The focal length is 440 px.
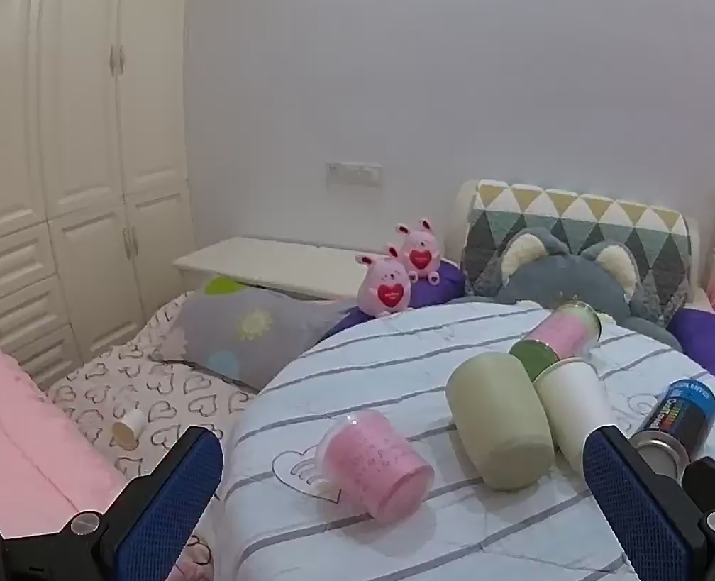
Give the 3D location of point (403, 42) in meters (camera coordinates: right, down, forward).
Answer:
(0.135, -0.812, 1.263)

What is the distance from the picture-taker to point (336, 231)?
164.7 centimetres

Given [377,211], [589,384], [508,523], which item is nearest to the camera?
[508,523]

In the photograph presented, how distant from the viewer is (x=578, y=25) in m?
0.978

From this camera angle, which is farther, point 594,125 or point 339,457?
point 594,125

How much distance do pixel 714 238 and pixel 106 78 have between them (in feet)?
7.451

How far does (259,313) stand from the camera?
123.4cm

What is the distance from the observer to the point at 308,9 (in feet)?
4.506

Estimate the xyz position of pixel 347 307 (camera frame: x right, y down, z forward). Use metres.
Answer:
(-0.026, 0.046, 1.188)

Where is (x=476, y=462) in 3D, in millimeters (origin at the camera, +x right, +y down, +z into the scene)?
(88, 130, 304)

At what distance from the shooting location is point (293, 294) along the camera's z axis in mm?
1362

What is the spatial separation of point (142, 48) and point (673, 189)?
2.082 meters

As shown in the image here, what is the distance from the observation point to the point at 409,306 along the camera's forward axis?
3.119 ft

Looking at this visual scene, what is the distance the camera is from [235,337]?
119.8 centimetres

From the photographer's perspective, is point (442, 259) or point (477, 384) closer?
point (477, 384)

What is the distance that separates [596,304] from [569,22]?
0.827 m

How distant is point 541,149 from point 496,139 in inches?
5.58

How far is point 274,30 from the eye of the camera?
1.469m

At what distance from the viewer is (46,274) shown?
1401 millimetres

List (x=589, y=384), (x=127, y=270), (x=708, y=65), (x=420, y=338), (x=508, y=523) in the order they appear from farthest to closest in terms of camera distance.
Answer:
(x=127, y=270)
(x=708, y=65)
(x=420, y=338)
(x=589, y=384)
(x=508, y=523)

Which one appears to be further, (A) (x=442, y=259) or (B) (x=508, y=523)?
(A) (x=442, y=259)

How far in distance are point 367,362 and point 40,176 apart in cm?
156.1

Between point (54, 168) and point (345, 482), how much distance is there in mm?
1698
